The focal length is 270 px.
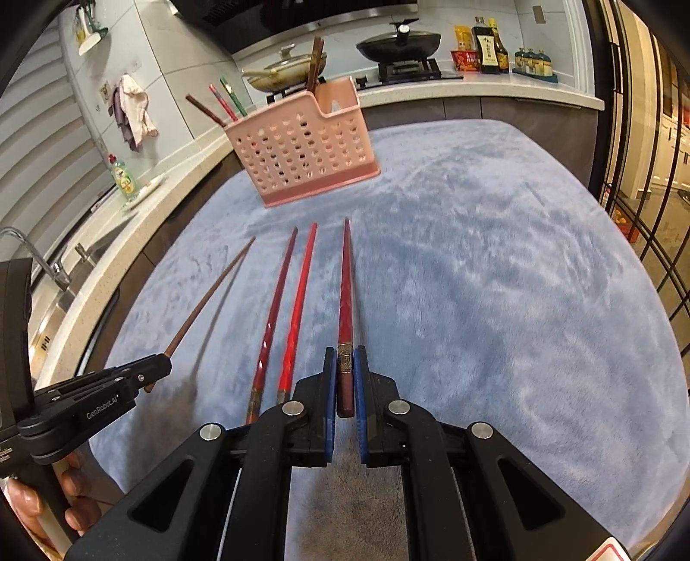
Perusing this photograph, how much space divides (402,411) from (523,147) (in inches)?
17.68

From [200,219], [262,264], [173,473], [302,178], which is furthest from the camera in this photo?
[200,219]

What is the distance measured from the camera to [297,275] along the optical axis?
0.259 metres

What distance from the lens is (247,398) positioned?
0.186m

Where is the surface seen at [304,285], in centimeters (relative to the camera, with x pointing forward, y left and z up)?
(24.5, 3.9, 0.4)

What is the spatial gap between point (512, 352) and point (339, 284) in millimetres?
152

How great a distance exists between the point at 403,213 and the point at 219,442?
0.264 meters

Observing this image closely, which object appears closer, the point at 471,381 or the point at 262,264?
the point at 471,381

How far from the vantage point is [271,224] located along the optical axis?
0.344 meters

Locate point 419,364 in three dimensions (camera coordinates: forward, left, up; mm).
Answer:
(166, -48, -49)

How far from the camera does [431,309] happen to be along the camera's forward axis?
0.189 metres

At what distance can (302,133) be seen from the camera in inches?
11.76

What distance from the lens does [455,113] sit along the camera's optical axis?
0.622 metres

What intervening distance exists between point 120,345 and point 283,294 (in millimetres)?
293

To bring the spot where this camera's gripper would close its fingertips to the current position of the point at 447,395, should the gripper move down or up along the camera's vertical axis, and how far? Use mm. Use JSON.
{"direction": "down", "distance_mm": 28}

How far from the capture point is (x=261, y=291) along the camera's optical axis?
261mm

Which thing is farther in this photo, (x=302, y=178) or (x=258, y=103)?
(x=258, y=103)

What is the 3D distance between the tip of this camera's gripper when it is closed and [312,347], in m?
0.076

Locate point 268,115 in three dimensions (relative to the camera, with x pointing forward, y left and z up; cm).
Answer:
(27.5, 9.9, 22.0)

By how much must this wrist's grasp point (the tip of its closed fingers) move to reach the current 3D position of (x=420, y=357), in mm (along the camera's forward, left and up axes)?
(40, -48, -8)

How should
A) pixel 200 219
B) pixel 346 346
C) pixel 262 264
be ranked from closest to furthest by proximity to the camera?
pixel 346 346 → pixel 262 264 → pixel 200 219

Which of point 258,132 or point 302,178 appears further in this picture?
point 302,178

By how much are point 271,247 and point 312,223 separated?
0.186ft

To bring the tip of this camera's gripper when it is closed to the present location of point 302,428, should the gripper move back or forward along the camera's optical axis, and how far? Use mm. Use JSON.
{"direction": "back", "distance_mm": 56}

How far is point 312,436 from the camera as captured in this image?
0.230 ft

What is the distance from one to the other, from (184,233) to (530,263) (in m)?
0.550

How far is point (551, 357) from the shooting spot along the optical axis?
0.134 meters
